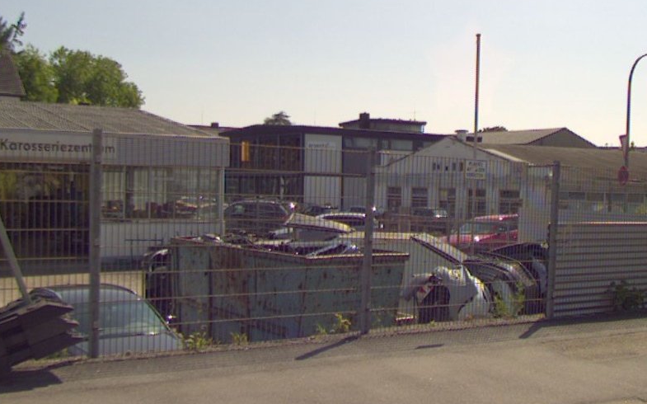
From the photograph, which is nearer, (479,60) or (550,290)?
(550,290)

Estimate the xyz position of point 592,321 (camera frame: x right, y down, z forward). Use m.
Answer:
(2.86, 1.22, 8.64)

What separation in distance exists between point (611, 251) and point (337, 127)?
206ft

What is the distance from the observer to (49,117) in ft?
105

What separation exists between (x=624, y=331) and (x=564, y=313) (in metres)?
0.75

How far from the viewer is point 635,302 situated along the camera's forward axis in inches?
381

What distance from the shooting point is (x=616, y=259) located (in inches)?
371

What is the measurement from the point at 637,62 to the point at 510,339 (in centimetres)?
1778

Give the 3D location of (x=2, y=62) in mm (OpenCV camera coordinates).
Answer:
(-25434, -10631, 65364)

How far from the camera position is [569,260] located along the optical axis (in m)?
9.02

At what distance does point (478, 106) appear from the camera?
21.0m

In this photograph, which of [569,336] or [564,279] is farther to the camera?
[564,279]

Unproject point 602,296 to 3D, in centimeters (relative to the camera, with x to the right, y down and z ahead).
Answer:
(318, 104, 927)

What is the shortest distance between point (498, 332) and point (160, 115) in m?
31.8

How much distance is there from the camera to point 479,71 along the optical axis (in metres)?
20.9

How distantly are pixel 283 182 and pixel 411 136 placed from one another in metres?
70.7

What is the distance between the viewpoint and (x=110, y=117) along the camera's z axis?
34422mm

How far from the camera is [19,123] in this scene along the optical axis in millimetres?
29163

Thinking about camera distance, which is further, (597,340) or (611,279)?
(611,279)

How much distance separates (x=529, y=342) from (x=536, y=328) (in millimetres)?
638

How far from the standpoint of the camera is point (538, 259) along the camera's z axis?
8.65 meters

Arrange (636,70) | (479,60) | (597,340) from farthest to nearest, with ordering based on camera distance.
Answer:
(636,70)
(479,60)
(597,340)

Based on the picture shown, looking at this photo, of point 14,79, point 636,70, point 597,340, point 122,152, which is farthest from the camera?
point 14,79
